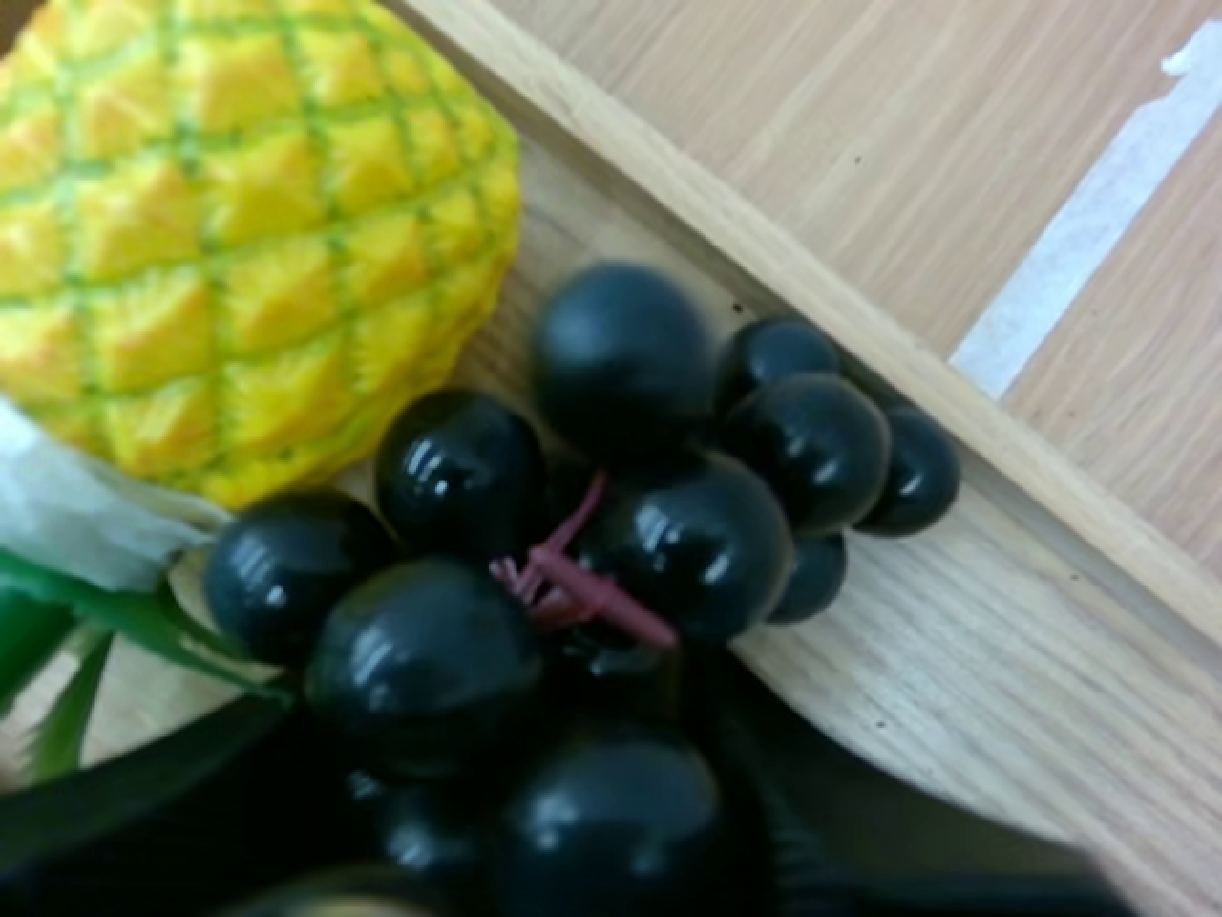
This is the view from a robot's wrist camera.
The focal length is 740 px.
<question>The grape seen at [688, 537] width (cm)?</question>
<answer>2.3cm</answer>
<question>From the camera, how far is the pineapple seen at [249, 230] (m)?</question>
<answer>0.077m</answer>
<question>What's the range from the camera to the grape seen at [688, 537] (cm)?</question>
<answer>7.8cm</answer>
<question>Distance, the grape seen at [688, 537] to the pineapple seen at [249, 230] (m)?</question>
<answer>0.057m</answer>
